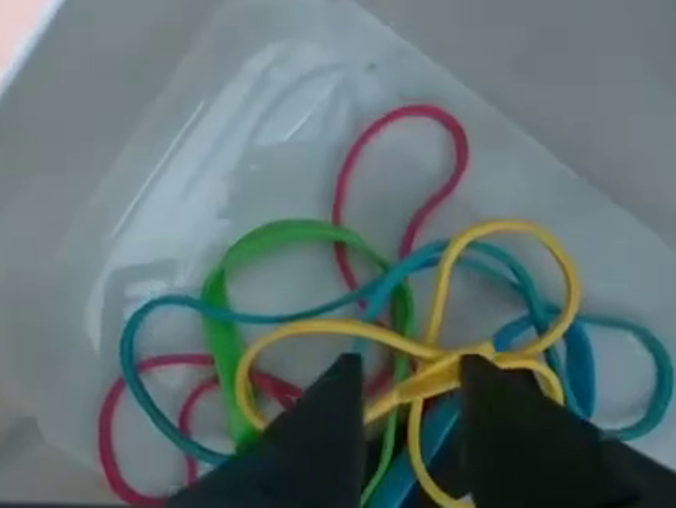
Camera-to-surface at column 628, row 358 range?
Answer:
Depth: 14.0 centimetres.
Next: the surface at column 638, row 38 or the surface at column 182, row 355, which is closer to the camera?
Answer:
The surface at column 638, row 38 is closer.
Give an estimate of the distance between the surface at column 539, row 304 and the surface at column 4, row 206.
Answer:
10.9 centimetres or so.
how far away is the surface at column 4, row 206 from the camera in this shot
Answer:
10.5 centimetres from the camera.
